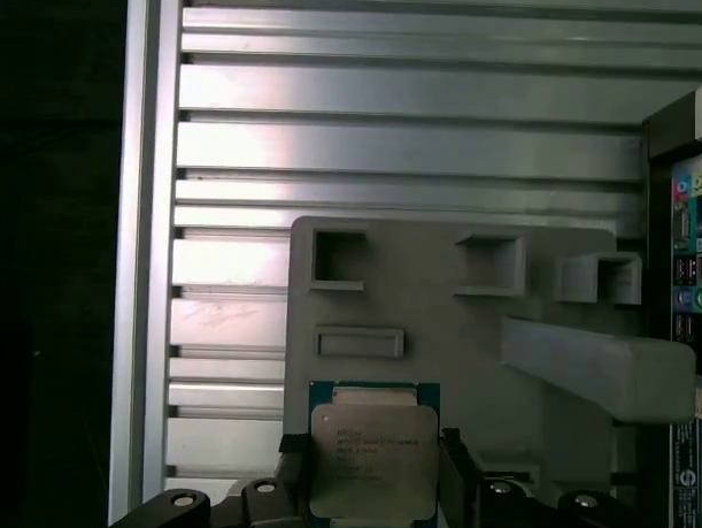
- If you measured straight from the surface at 383,63 to the cpu located at 373,466 with a ruler, what would you get? (in m) Digits only.
= 0.264
- What's the camera's distance to the grey fixture located at 441,337? (in m) Digits only.
= 0.300
- What distance is the cpu located at 373,466 from the camera at? (in m) Digits only.
= 0.150
- Estimate how far from the lens the surface at 32,140 is. (in m) Digits only.
= 1.119
- How far into the scene is the surface at 555,333, counting from the camera? (in m) Digits only.
= 0.229
